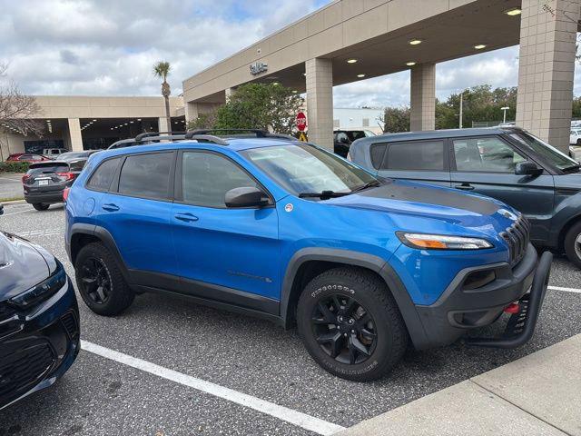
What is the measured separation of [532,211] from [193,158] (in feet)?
13.2

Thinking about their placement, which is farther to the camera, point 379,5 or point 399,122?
point 399,122

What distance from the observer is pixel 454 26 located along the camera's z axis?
48.5 feet

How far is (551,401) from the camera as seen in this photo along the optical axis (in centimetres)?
276

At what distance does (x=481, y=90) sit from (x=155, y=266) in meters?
72.3

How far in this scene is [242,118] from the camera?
21.4 metres

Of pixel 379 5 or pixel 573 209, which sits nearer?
pixel 573 209

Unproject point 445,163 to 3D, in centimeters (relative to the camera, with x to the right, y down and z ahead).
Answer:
(206, -72, 602)

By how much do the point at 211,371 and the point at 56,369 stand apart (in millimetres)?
1053

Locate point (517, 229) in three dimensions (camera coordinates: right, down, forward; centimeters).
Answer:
(162, 8, 324)

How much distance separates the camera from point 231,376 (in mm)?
3289

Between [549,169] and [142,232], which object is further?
[549,169]

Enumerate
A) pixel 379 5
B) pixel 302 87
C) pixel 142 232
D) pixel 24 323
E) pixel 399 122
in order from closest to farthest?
pixel 24 323 → pixel 142 232 → pixel 379 5 → pixel 302 87 → pixel 399 122

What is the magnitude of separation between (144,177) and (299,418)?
2535mm

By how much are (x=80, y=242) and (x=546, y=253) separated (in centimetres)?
430

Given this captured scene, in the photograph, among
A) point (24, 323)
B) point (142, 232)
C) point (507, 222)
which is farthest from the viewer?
point (142, 232)

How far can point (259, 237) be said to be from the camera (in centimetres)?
328

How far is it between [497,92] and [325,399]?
76979mm

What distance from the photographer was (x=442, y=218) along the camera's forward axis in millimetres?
2873

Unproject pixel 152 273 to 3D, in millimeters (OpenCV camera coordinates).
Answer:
(-1229, 495, 4020)

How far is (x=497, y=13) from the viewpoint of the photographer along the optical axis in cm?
1329

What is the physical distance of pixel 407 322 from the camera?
110 inches

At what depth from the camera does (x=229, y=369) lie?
339cm
